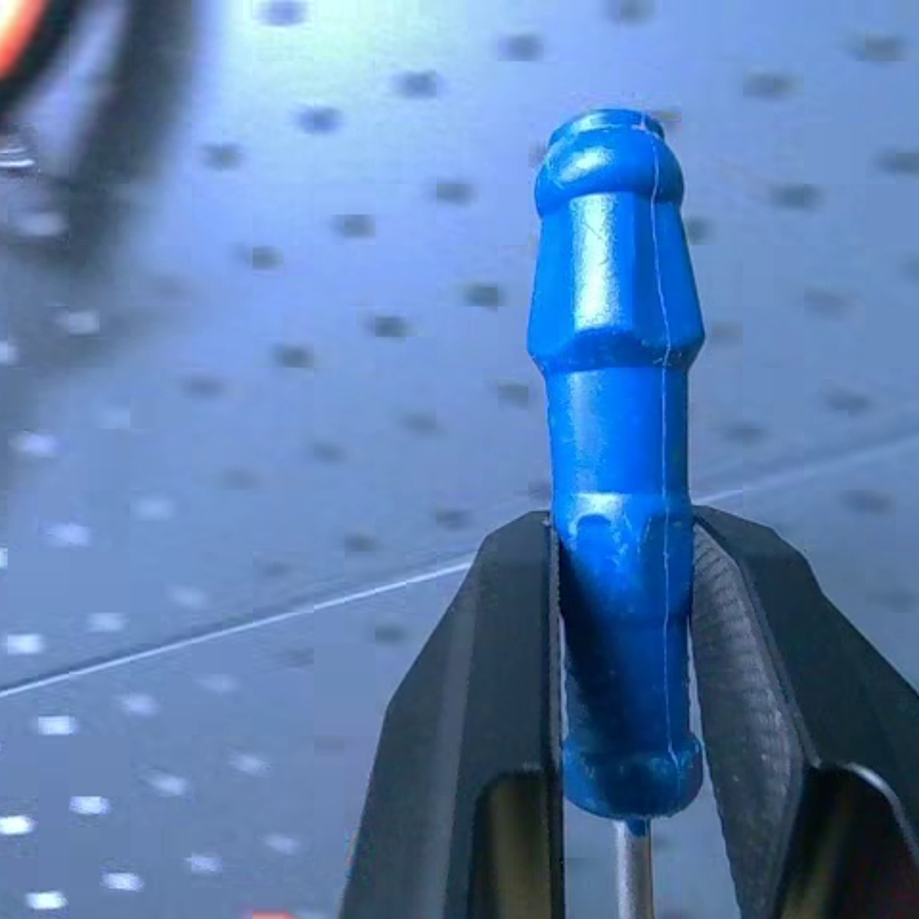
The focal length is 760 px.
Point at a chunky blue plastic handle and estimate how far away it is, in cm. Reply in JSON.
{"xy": [615, 460], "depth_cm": 8.9}
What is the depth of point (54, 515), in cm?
19.8
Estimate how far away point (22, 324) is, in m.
0.184
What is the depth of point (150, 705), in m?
0.207
